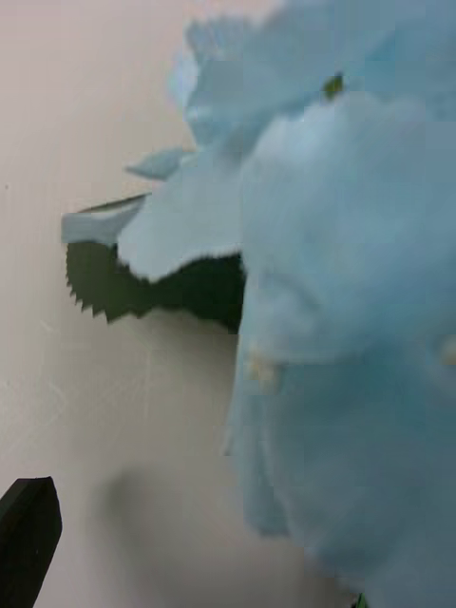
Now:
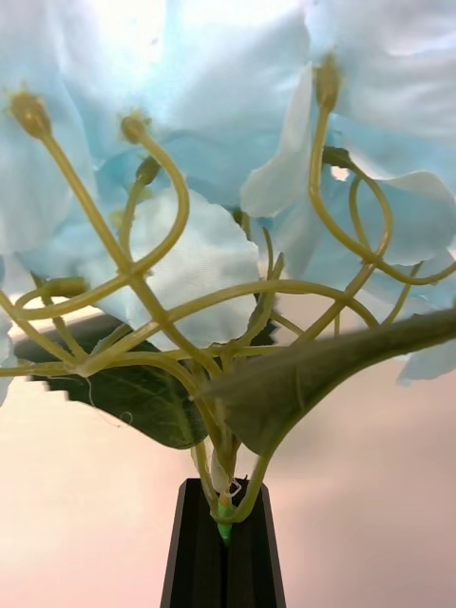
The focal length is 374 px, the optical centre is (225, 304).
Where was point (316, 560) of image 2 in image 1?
out of view
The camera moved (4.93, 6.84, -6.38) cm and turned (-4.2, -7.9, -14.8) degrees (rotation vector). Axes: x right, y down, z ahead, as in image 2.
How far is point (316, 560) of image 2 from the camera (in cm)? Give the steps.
Match in image 1: out of view, so can't triangulate
Depth ≈ 17.0 cm
